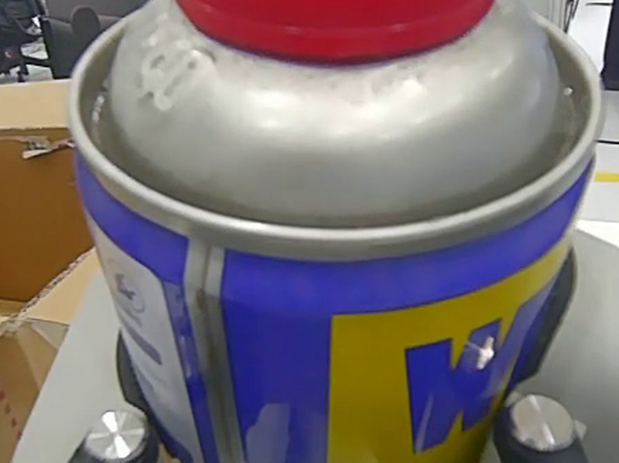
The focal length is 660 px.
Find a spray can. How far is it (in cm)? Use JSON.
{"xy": [334, 165], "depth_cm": 6.5}
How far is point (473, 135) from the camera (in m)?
0.067
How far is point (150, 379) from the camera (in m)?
0.089
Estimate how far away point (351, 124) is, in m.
0.065
